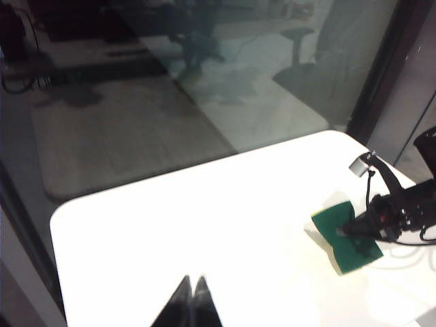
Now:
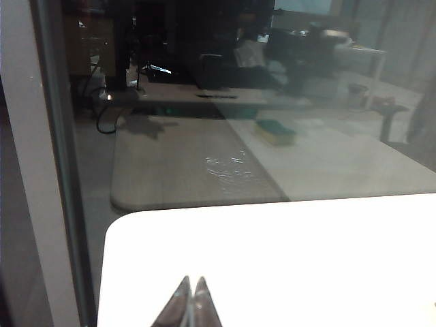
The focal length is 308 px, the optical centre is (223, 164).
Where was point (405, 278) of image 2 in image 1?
[275, 215]
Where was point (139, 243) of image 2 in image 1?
[80, 230]
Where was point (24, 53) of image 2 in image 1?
out of view
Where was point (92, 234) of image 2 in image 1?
[37, 225]
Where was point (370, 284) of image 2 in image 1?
[251, 225]
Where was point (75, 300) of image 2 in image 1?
[39, 277]
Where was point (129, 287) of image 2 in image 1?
[80, 266]
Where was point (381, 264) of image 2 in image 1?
[261, 208]
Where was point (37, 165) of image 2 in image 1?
out of view
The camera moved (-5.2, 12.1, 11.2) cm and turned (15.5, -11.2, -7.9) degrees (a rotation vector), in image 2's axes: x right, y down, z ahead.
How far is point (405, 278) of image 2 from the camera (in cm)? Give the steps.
Match in image 1: (275, 215)
Lens distortion: small
With the camera's turn undone = (275, 215) rotated by (-15.5, 11.2, 7.9) degrees = (333, 325)
Disparity in x = 333 - 405 = -72 px
Pixels from centre = 333 - 223 = 110 px
Depth = (focal length * move right - pixels from centre * move ahead) / disparity = (308 * (-5.2) - 110 * 11.2) / (-72) = (-1601.6 - 1232) / (-72) = -2833.6 / (-72) = 39.4 cm
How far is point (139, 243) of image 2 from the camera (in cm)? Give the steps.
Match in image 1: (80, 230)
Lens distortion: small
With the camera's turn undone = (80, 230) rotated by (-15.5, 11.2, 7.9) degrees = (126, 299)
Disparity in y = 299 - 243 = 56 px
Pixels from centre = 299 - 164 = 135 px
Depth = (focal length * move down - pixels from centre * move ahead) / disparity = (308 * 12.1 - 135 * 11.2) / 56 = (3726.8 - 1512) / 56 = 2214.8 / 56 = 39.6 cm
